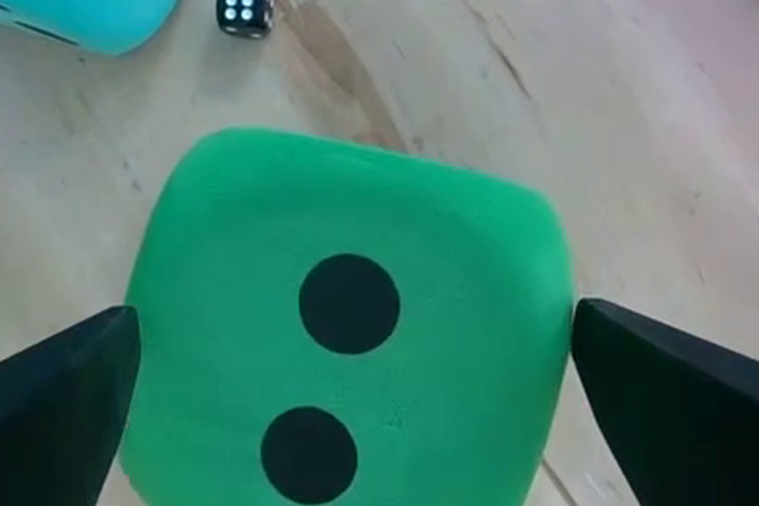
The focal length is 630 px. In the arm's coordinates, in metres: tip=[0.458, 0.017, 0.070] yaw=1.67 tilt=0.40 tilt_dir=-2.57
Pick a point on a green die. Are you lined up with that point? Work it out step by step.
Green die: pixel (350, 294)
Going straight down, the gripper lands at: (374, 341)
Gap right in the image ≈ -0.003 m
Gap up in the image ≈ 0.008 m
Image right, in the arm's axes = (cos(yaw), sin(yaw)) = (cos(1.67), sin(1.67)) = (-0.099, 0.995)
Image up, in the arm's axes = (-sin(yaw), cos(yaw)) = (-0.995, -0.099)
Move = gap right * image right + gap up * image up = -0.003 * (-0.099, 0.995) + 0.008 * (-0.995, -0.099) = (-0.008, -0.004) m
Goal = tip + move = (0.458, 0.017) + (-0.008, -0.004) = (0.450, 0.013) m
Length of the move = sqrt((-0.008)^2 + (-0.004)^2) = 0.009 m
Lined up (within 0.02 m)? 0.009 < 0.02, so yes
